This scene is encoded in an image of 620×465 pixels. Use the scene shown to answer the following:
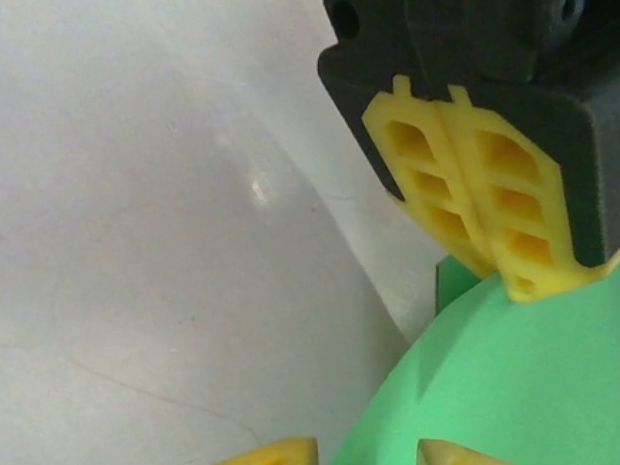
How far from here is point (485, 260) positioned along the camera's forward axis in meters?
0.118

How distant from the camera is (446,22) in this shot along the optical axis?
7.1 cm

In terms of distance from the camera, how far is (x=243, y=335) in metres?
0.137

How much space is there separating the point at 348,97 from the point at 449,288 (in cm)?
8.3

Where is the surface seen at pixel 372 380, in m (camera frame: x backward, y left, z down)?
(-0.144, -0.016, 0.039)

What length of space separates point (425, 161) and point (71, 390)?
0.086 m

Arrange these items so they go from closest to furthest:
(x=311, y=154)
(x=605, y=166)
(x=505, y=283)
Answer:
1. (x=605, y=166)
2. (x=505, y=283)
3. (x=311, y=154)

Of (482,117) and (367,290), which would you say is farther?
(367,290)

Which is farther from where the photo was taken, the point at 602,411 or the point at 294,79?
the point at 294,79

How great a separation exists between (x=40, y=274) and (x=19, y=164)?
28mm

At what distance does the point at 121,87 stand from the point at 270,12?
0.199 feet

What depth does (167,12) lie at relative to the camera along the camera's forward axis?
0.573 feet

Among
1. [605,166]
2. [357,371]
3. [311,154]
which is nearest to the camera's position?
[605,166]

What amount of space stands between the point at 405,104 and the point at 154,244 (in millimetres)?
76

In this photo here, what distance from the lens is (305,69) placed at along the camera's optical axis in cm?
18.5

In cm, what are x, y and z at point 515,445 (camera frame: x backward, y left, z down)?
(-13.5, -5.2, 5.4)

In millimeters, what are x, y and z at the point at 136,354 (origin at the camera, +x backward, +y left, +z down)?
(-127, 38, 27)

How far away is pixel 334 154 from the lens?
0.173m

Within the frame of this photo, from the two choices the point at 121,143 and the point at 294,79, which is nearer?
the point at 121,143

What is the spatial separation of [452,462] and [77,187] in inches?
4.23

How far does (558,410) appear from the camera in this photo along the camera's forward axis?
14.4cm

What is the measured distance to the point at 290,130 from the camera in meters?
0.171

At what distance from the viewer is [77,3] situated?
164mm
